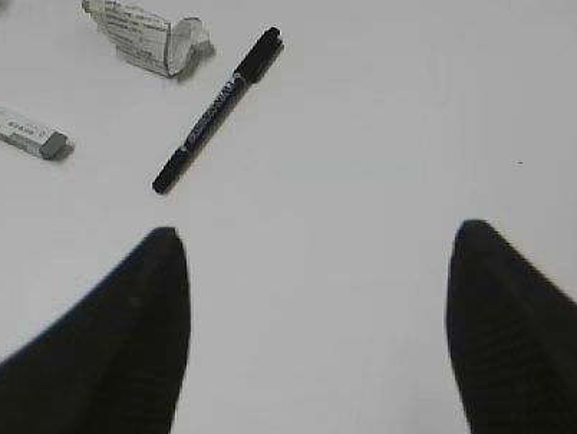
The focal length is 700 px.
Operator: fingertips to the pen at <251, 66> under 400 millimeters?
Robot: Yep
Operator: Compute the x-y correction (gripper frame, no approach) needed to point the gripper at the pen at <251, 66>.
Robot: 39 millimeters to the left and 71 millimeters down
